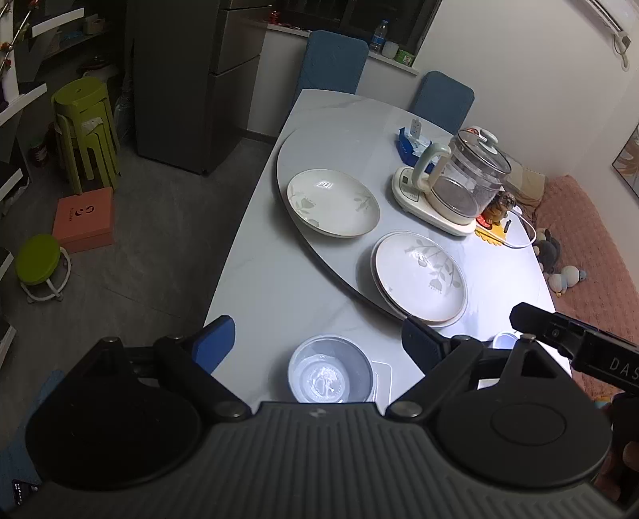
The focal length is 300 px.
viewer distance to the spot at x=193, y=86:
122 centimeters.
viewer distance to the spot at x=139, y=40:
104 centimeters.
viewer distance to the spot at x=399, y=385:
42 centimeters.
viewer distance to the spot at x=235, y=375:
37 centimeters.
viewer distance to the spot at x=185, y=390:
7 centimeters.
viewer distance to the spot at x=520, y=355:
8 centimeters.
